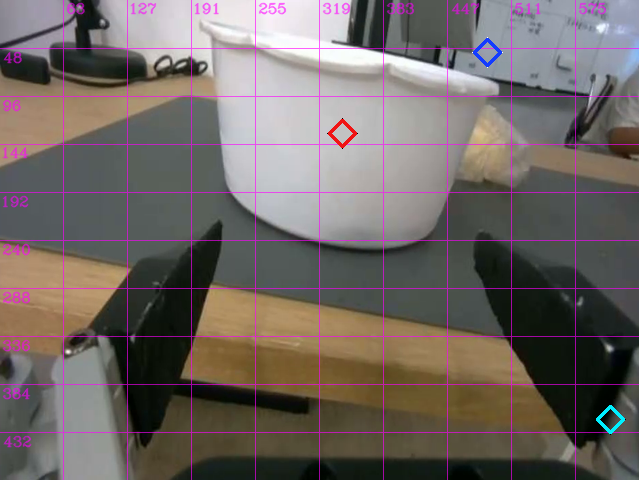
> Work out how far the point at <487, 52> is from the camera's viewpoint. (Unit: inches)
About 101.1 inches
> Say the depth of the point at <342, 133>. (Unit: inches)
About 7.4 inches
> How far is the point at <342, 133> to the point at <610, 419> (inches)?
About 5.8 inches
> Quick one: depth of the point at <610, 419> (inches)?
About 3.0 inches
